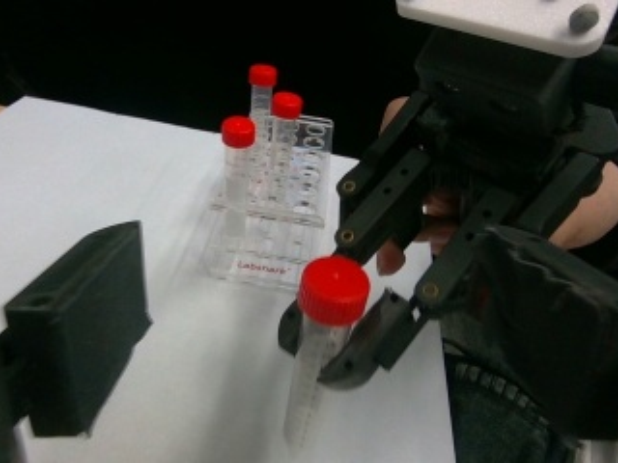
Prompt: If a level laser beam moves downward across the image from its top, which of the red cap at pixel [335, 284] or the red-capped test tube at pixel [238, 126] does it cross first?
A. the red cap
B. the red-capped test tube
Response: B. the red-capped test tube

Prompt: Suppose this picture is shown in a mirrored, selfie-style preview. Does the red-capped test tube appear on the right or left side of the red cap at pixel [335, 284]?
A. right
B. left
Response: A. right

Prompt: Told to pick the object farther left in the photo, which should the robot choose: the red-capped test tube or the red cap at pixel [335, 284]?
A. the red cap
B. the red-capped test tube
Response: B. the red-capped test tube

